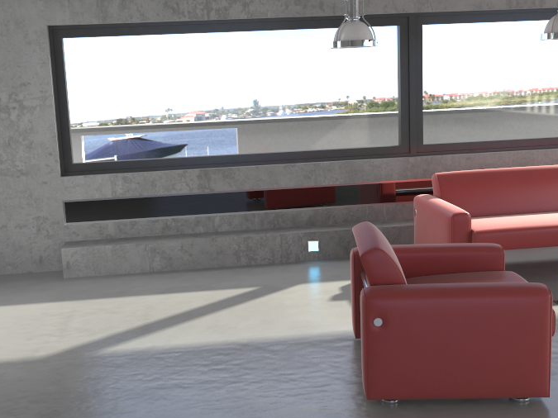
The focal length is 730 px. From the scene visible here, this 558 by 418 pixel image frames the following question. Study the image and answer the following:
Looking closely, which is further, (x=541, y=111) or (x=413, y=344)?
(x=541, y=111)

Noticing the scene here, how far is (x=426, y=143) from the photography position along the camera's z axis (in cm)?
794

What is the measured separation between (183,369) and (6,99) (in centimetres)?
376

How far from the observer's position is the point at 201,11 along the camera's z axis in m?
7.24

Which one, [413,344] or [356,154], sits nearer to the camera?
[413,344]

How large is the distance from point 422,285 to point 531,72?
4.69m

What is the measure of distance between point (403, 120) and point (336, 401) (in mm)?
4206

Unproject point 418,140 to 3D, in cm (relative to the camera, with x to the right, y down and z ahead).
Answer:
(149, -73, 787)

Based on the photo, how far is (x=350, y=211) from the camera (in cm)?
781

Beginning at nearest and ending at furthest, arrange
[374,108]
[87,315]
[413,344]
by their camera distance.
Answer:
[413,344] → [87,315] → [374,108]

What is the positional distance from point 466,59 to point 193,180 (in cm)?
317

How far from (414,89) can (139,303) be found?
3656mm

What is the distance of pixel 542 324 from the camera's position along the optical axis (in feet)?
13.3

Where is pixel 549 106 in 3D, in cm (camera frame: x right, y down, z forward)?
(295, -112, 806)

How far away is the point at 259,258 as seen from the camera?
743 cm

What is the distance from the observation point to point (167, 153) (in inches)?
299

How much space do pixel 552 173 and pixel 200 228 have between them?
3547 mm

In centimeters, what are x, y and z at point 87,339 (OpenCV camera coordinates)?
(-143, 97, 544)

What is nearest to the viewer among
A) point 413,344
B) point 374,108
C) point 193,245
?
point 413,344

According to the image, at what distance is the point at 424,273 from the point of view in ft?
16.5

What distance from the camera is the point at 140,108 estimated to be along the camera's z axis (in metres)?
7.47

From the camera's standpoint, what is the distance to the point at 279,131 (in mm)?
7707

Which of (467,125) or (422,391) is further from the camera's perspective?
(467,125)
